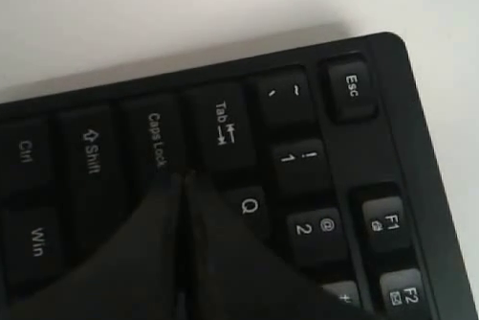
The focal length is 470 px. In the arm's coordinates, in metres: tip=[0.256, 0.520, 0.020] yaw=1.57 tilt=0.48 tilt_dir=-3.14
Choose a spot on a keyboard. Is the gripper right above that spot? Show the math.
Keyboard: at (310, 140)
Spot straight below the gripper: (180, 219)
Error right in the image ~ 0.035 m
Error up in the image ~ 0.024 m
Image right, in the arm's axes = (cos(yaw), sin(yaw)) = (cos(1.57), sin(1.57)) = (0.001, 1.000)
Image up, in the arm's axes = (-sin(yaw), cos(yaw)) = (-1.000, 0.001)
Move = error right * image right + error up * image up = 0.035 * (0.001, 1.000) + 0.024 * (-1.000, 0.001) = (-0.024, 0.035) m
New position = tip + move = (0.256, 0.520) + (-0.024, 0.035) = (0.232, 0.555) m
Distance to move = sqrt((-0.024)**2 + 0.035**2) = 0.042 m
Lined up (within 0.02 m)? 0.042 >= 0.02, so no
